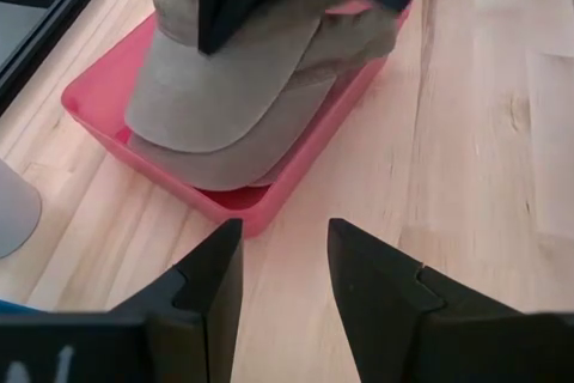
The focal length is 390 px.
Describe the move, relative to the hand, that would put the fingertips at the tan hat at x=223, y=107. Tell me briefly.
Should be 3.1 centimeters left, 0.5 centimeters up and 17.5 centimeters forward.
